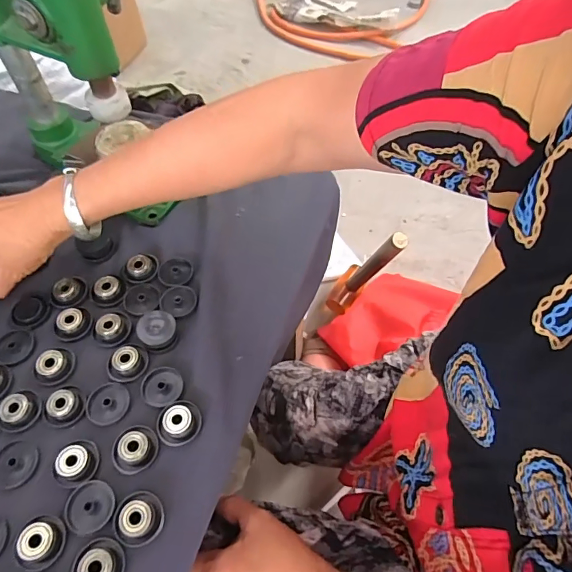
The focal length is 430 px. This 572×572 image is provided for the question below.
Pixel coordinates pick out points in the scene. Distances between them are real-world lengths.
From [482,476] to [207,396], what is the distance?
216 millimetres

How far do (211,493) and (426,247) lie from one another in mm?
849

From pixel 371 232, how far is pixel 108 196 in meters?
0.807

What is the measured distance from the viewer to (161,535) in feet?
0.998

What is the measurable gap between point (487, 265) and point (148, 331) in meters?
0.268

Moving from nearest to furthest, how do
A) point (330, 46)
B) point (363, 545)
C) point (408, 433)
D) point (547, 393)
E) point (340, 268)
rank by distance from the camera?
1. point (547, 393)
2. point (363, 545)
3. point (408, 433)
4. point (340, 268)
5. point (330, 46)

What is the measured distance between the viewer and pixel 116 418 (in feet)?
1.128

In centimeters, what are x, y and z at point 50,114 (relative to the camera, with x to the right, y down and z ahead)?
(-25.9, -18.9, 47.7)

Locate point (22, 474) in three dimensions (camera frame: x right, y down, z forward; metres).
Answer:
(-0.196, 0.140, 0.323)

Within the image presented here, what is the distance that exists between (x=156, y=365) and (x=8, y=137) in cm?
36.3

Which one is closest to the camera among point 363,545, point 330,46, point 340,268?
point 363,545

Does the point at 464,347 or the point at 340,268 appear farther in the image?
the point at 340,268

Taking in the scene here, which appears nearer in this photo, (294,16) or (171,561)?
(171,561)

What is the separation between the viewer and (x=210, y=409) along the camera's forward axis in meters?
0.355

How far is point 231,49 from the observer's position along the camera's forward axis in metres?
1.506

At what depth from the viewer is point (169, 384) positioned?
14.19 inches

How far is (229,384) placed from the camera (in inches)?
14.62

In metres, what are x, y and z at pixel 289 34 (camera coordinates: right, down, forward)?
(0.013, -0.910, 1.571)

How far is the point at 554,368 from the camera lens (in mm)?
213

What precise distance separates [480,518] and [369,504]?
7.26 inches

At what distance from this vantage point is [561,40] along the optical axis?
0.189 metres

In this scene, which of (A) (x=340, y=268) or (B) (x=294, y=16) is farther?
(B) (x=294, y=16)

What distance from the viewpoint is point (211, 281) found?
0.423 metres
